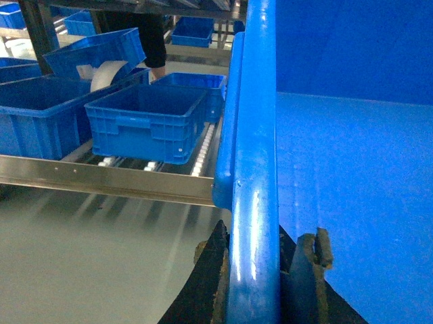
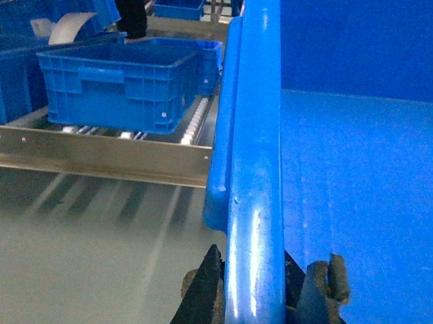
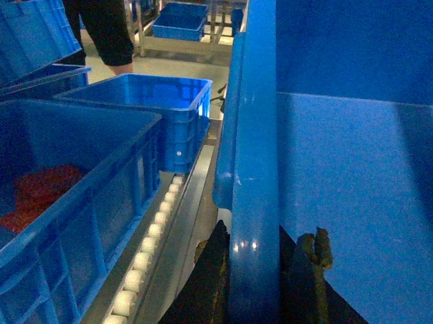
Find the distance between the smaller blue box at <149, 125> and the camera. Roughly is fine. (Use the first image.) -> About 80 centimetres.
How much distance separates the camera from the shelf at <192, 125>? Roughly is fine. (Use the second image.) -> It's 93 centimetres away.
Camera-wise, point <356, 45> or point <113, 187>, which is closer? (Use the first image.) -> Point <356, 45>, it seems.
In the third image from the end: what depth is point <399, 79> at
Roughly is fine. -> Roughly 29 centimetres from the viewpoint.
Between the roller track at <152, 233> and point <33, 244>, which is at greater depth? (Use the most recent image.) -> That's the roller track at <152, 233>.
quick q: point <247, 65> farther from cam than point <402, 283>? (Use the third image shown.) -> No.
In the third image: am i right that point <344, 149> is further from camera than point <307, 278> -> Yes.
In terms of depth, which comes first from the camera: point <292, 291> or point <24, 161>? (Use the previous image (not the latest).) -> Point <292, 291> is closer to the camera.
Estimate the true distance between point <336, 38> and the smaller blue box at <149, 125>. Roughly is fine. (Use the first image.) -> approx 63 centimetres
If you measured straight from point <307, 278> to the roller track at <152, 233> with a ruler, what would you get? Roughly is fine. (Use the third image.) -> Just about 45 centimetres.
